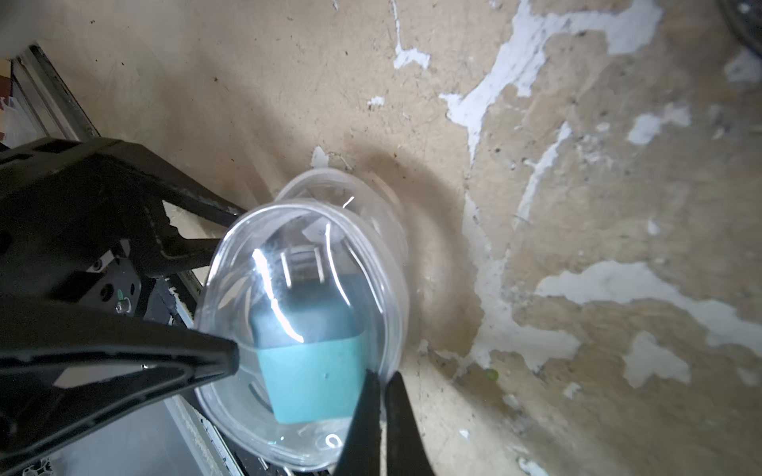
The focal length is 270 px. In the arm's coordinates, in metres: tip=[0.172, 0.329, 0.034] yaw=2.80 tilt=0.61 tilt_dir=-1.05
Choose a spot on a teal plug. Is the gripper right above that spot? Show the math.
Teal plug: at (315, 382)
Where the gripper would land: (409, 354)
Error right in the picture: about -0.019 m
Error up in the picture: about 0.004 m
Picture right, in the arm's axes = (cos(yaw), sin(yaw)) = (cos(2.80), sin(2.80)) = (-0.942, 0.335)
Picture up, in the arm's axes = (-sin(yaw), cos(yaw)) = (-0.335, -0.942)
Move = error right * picture right + error up * picture up = -0.019 * (-0.942, 0.335) + 0.004 * (-0.335, -0.942) = (0.017, -0.010) m
Target = tip + move = (0.172, 0.329) + (0.017, -0.010) = (0.189, 0.319) m
Length of the move = sqrt(0.017^2 + (-0.010)^2) = 0.01972 m
Lined up (within 0.02 m)? 0.01972 < 0.02, so yes
